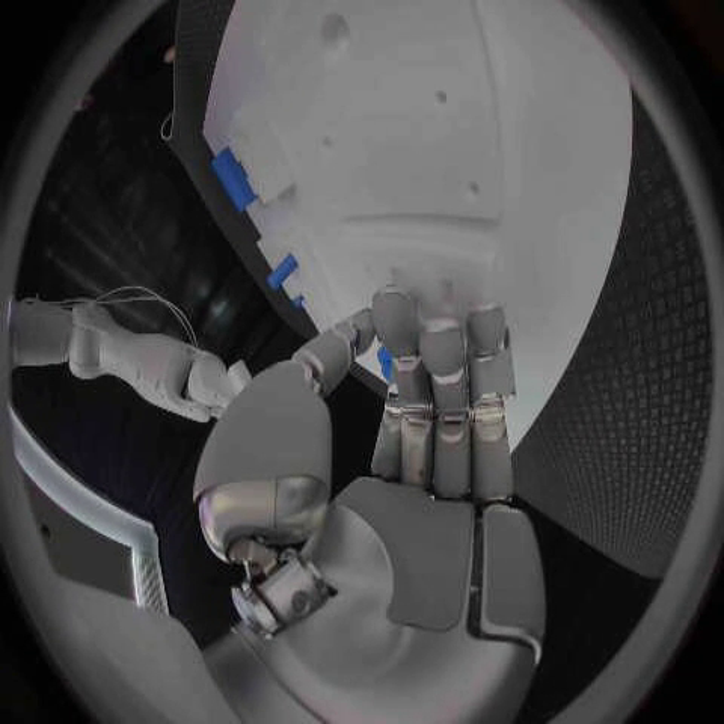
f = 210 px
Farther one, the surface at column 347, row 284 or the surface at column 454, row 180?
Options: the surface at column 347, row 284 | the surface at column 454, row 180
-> the surface at column 347, row 284
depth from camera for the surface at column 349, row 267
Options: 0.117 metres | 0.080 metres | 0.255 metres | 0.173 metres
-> 0.173 metres
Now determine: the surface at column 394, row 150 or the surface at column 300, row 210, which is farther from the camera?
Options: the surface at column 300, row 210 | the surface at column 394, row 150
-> the surface at column 300, row 210
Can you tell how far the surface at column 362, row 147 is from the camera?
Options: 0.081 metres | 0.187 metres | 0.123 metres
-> 0.081 metres
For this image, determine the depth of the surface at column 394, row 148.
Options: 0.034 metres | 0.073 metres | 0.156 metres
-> 0.073 metres
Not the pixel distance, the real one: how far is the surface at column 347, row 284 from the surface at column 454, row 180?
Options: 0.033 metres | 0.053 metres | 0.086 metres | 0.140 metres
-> 0.140 metres
